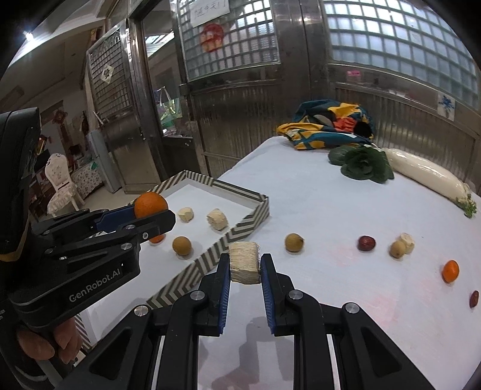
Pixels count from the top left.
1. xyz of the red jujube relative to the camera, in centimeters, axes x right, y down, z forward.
(16.8, 4.1, 20.7)
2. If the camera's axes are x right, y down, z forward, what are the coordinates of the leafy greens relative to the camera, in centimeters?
(29.6, -11.6, 36.0)
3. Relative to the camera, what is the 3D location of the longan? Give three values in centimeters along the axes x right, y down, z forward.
(-8.0, 4.4, 23.9)
